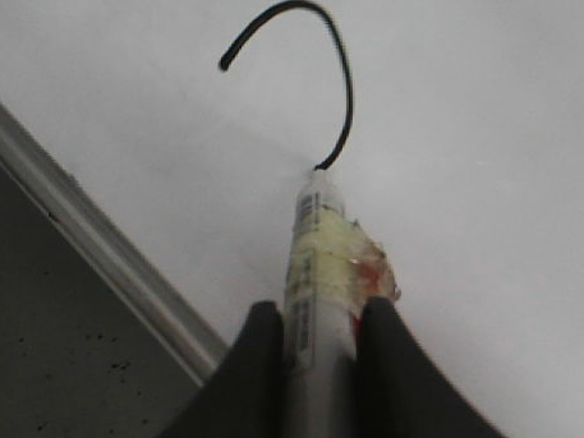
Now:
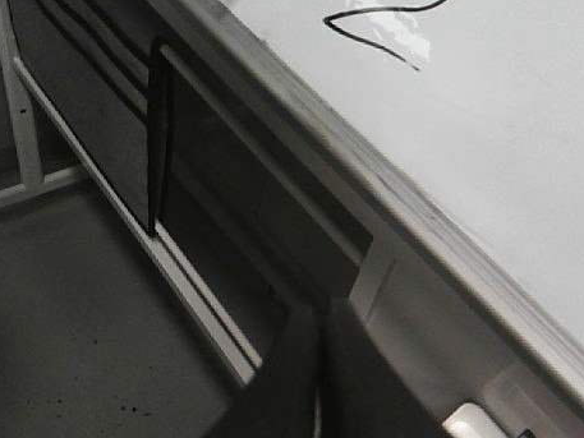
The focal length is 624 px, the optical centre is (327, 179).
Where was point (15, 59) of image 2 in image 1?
out of view
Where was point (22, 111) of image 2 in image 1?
out of view
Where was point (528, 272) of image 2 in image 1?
out of view
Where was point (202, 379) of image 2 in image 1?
hidden
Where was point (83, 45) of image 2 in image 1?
out of view
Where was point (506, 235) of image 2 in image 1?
out of view
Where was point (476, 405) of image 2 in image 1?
out of view
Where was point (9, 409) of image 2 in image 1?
out of view
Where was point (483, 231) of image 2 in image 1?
out of view
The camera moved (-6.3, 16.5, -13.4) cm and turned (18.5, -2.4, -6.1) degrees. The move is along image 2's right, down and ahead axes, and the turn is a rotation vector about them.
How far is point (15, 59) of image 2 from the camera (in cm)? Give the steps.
In image 1: out of view, so can't triangulate
Estimated depth ≈ 101.6 cm
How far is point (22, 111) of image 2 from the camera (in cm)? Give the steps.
In image 1: out of view, so can't triangulate
Estimated depth ≈ 113.8 cm
